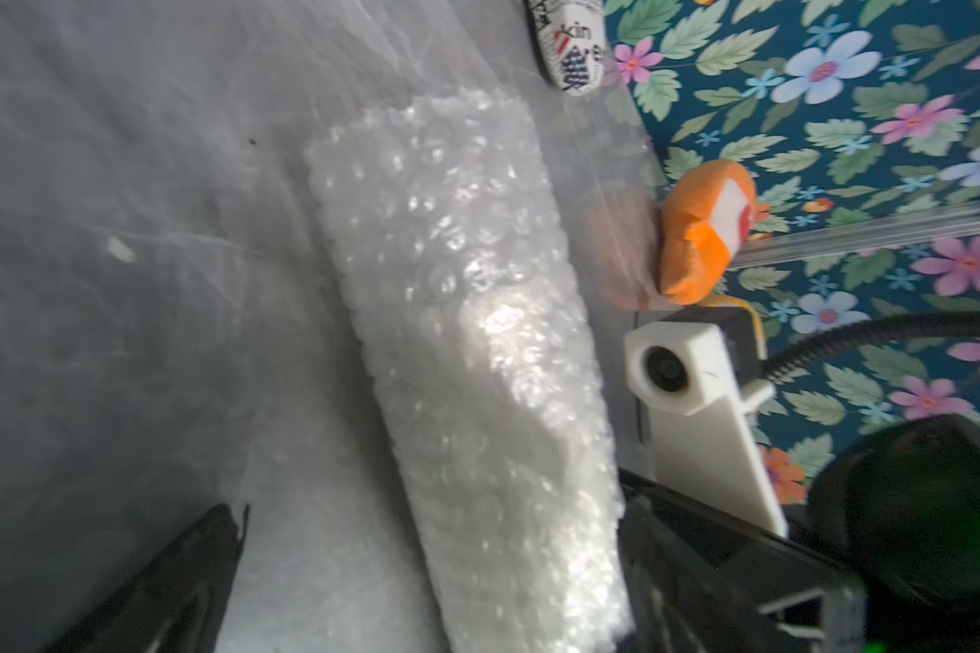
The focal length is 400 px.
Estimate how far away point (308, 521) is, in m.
0.12
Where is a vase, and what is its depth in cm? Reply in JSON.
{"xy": [507, 341], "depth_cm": 10.3}
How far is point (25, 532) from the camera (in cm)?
7.4
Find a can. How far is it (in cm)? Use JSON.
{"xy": [561, 15], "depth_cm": 25.5}
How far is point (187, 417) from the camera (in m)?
0.10
